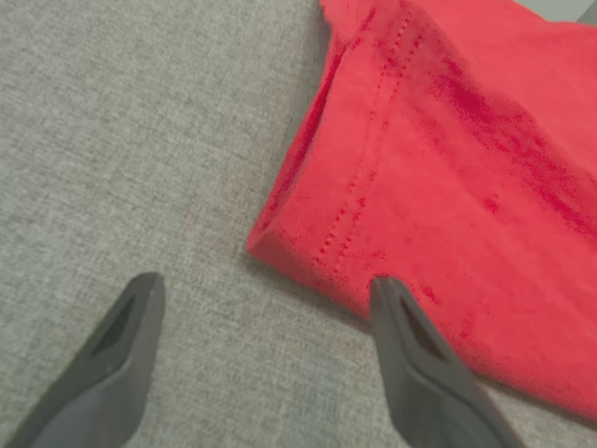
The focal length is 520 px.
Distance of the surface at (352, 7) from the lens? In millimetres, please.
Approx. 200 millimetres.
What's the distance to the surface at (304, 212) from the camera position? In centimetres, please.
Approx. 12.4 centimetres.
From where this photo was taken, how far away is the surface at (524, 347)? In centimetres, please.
Approx. 13.6 centimetres.
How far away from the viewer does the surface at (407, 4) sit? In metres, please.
Approx. 0.166 metres.
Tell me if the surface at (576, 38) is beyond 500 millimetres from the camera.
Nope.
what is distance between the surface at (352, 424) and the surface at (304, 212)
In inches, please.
Approx. 2.0 inches.
